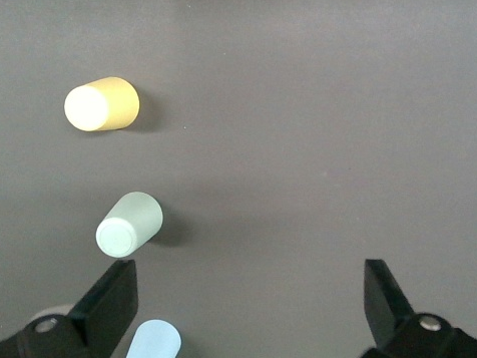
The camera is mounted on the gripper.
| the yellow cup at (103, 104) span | 10.2 cm |
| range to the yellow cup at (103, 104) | 48.4 cm |
